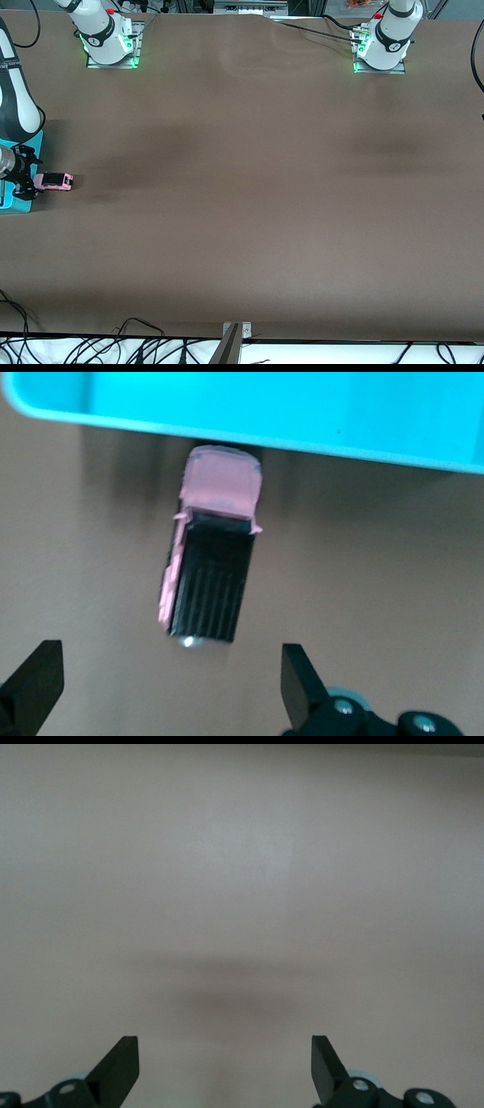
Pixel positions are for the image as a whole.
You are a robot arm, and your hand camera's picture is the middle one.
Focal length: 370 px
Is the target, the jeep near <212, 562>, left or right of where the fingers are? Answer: Right
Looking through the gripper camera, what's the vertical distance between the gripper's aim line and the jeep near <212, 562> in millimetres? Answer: 21mm up
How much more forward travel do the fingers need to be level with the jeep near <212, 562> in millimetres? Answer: About 74mm
